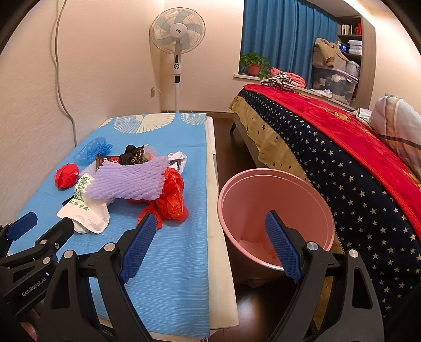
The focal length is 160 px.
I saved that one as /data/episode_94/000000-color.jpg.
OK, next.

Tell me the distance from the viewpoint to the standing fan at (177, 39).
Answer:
93.0 cm
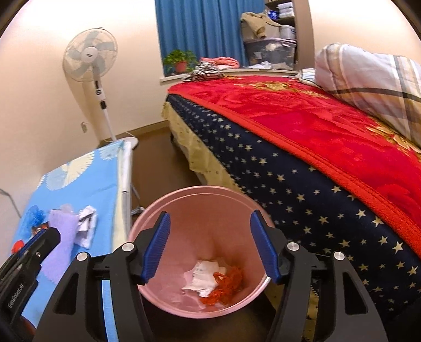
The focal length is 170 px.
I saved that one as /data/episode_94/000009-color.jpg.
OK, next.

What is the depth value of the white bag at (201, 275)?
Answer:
40.0 cm
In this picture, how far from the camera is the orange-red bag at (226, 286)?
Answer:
36.0 cm
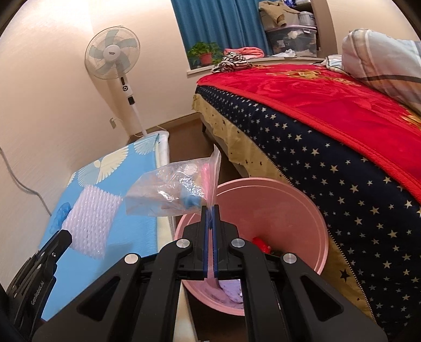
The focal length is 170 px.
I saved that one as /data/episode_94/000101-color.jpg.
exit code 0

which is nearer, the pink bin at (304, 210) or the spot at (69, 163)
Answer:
the pink bin at (304, 210)
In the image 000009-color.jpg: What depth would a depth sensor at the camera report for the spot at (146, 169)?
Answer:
107.2 cm
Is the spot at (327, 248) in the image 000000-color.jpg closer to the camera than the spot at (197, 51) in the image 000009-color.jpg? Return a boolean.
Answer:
true
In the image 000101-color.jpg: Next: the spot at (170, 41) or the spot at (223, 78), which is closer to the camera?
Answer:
the spot at (223, 78)
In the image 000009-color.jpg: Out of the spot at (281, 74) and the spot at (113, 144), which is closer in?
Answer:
the spot at (113, 144)
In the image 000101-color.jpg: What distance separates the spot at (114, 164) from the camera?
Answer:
52.2 cm
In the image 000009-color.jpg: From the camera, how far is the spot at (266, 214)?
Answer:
27.1 cm
